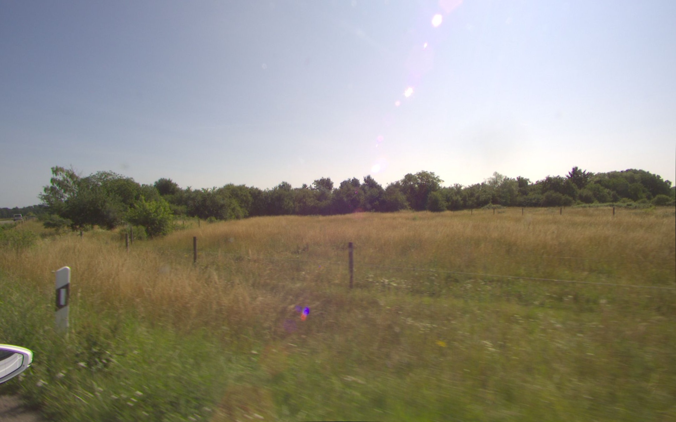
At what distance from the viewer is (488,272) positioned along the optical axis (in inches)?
426

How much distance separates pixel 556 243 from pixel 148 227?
29320 millimetres

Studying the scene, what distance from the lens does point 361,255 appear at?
16.4 meters

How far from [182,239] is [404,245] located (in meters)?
16.2

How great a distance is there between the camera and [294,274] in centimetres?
1078

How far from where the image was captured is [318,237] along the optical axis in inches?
857

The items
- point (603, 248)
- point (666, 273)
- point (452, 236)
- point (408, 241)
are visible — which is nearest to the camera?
point (666, 273)

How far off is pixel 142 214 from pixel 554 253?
29.5 metres

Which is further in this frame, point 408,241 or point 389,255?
point 408,241

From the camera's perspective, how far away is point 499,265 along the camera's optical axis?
1264 cm

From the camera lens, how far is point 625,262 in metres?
10.8

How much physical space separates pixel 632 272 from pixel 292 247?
1472 cm

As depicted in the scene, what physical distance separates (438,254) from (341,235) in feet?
27.6

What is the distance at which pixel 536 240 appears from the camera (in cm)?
1583

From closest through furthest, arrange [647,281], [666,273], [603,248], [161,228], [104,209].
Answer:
[647,281] < [666,273] < [603,248] < [161,228] < [104,209]

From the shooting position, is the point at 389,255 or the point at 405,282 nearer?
the point at 405,282

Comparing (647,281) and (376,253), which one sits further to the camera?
(376,253)

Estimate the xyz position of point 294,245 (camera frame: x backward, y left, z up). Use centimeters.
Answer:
(-1953, 247, -152)

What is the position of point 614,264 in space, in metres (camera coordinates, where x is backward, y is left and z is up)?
(-10.88, -8.69, -1.44)

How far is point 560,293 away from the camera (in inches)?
337

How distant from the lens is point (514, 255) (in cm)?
1450

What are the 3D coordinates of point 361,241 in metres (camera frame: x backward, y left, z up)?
(-20.75, -1.35, -1.36)

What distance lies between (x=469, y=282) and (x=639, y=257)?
21.1 feet
